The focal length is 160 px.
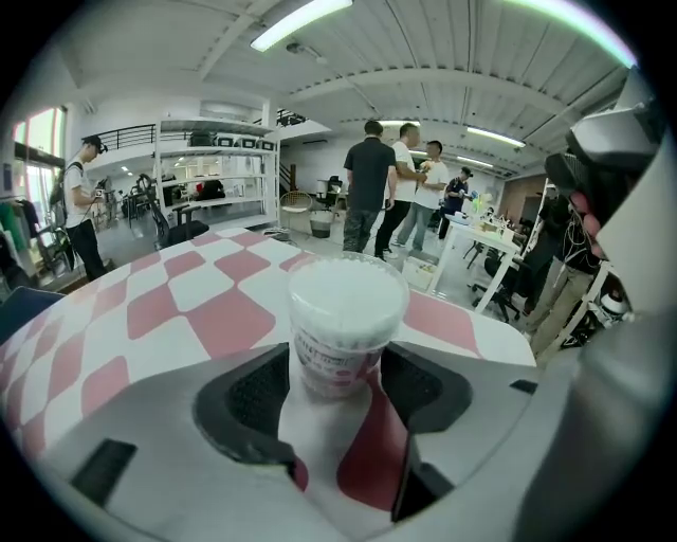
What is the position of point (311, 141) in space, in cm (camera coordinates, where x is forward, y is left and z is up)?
(474.7, 86.3, 445.3)

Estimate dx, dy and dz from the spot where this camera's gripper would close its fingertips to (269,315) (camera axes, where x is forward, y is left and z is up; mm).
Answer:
(32, 72, 7)

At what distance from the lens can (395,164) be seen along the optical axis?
4.440ft

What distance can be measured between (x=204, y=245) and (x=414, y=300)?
1.245ft

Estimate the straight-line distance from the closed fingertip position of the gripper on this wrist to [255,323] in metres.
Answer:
0.084

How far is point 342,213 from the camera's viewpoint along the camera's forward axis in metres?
4.557

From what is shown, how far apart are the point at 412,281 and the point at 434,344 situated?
1.716m

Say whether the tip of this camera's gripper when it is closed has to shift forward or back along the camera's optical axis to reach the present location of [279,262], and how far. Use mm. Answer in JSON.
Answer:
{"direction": "forward", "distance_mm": 126}

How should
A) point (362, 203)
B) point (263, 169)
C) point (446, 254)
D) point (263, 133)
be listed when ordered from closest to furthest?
point (446, 254)
point (362, 203)
point (263, 133)
point (263, 169)

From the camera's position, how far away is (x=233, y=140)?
5.987 ft

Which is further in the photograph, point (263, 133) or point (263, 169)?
point (263, 169)

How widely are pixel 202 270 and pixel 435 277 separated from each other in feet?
5.166

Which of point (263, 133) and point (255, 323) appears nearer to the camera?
point (255, 323)

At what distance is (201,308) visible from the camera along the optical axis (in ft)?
0.443

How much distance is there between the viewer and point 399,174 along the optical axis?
1605 millimetres

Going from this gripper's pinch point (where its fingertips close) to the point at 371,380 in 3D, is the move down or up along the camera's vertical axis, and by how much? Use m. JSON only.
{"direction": "down", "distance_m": 0.026}

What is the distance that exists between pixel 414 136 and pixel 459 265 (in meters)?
2.074

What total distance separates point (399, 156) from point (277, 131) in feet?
7.796

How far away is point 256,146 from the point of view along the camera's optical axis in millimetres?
2145

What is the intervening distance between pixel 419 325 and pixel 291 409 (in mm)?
134

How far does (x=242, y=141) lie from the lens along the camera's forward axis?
6.295ft

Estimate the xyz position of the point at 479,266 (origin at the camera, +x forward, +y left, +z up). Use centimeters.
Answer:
(174.1, -194.4, 1.9)

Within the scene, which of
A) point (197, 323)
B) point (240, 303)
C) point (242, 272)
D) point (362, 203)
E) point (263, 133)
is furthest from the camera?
point (263, 133)

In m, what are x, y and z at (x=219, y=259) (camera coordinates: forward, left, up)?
(0.225, 0.188, 0.013)

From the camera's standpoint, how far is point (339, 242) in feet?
8.617

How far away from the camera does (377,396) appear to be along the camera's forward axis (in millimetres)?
88

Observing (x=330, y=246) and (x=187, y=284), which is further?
(x=330, y=246)
